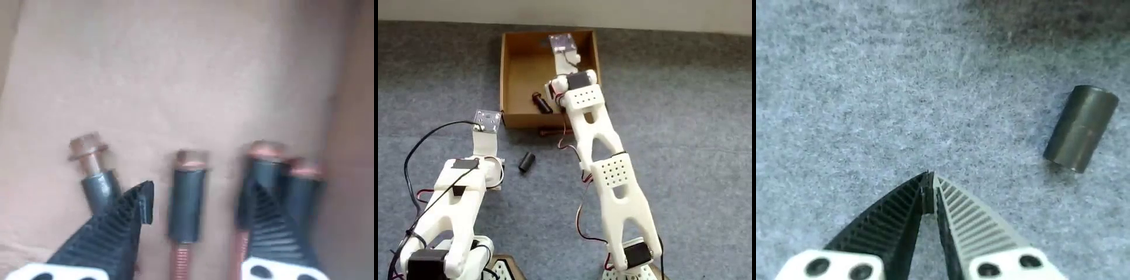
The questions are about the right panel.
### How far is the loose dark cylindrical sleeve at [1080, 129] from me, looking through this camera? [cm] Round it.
10cm

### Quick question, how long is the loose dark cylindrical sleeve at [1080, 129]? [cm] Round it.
3cm

